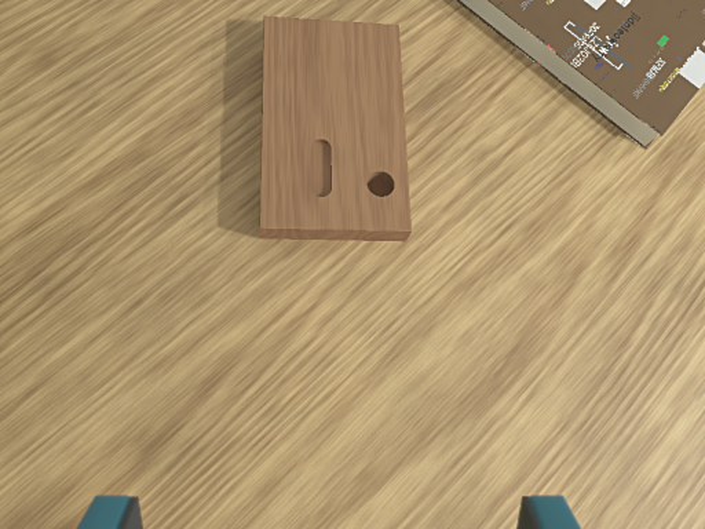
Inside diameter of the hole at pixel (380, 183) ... 17 mm
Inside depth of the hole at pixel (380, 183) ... 12 mm
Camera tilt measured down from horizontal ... 70°
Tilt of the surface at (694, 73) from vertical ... 90°
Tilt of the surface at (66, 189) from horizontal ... 0°
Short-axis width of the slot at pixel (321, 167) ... 12 mm
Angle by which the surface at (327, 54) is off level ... 0°
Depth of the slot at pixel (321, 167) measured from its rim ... 4 mm
